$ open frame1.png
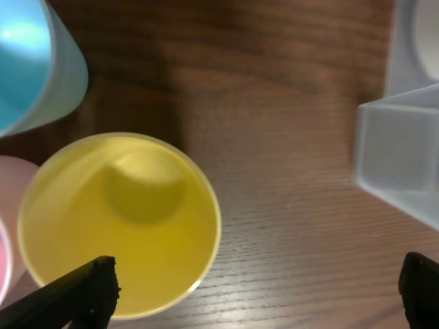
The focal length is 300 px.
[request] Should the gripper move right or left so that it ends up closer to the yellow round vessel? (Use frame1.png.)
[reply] left
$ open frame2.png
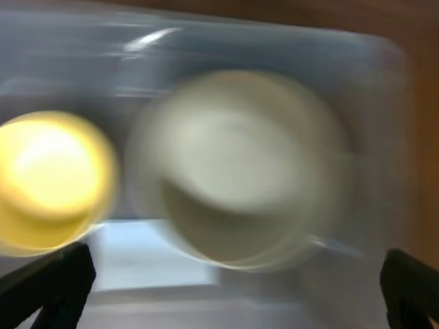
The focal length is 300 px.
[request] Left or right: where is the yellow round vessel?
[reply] left
